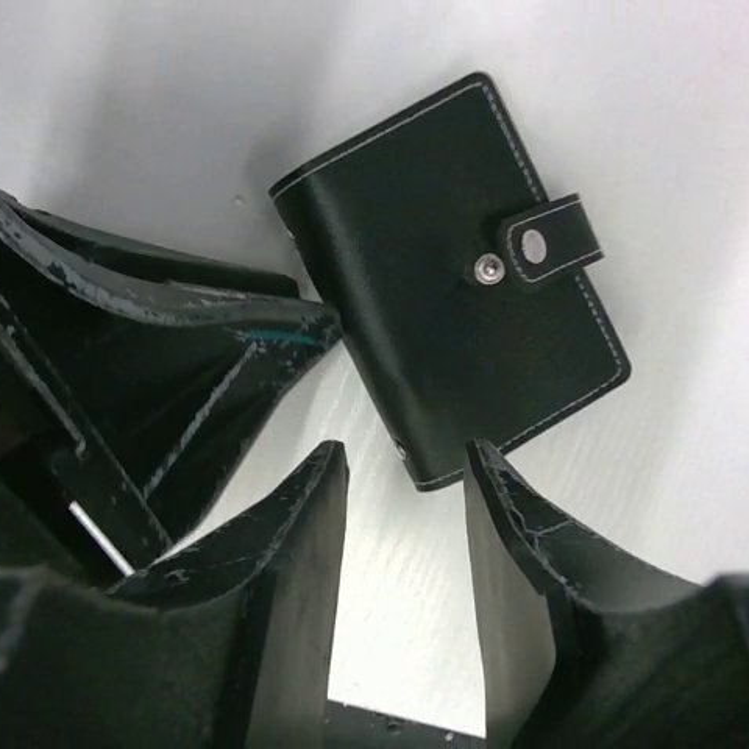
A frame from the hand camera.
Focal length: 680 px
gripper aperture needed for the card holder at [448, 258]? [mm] Looks like 79 mm.
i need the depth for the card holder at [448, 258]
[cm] 19.9 cm from the camera.
